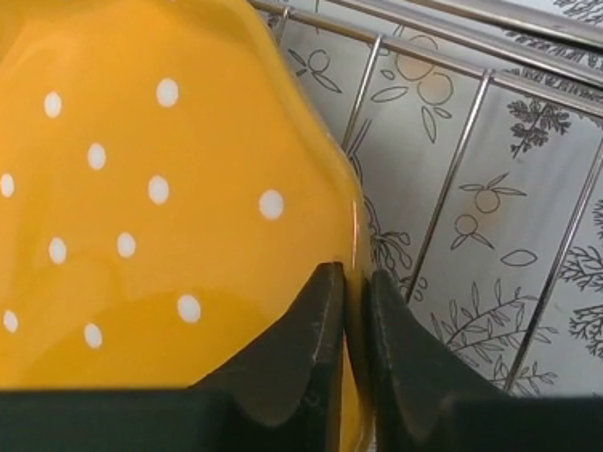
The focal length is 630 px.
Can you tell if point 98,234 is closer to the camera than point 579,218? Answer yes or no.
Answer:
No
How far away does point 568,351 sit from the point where this was shot, in meters? A rough figure will do.
Answer:
0.16 metres
Of point 297,345 and point 361,36, is the latter farther from the camera? Answer yes or no.
Answer:
Yes
Depth of point 188,294 from the viewer, in meters? A rough figure will do.
Answer:
0.18 metres
how far away is point 424,141 from the camera in this shot
Report lengths in meters. A rough figure will do.
Answer:
0.17 metres
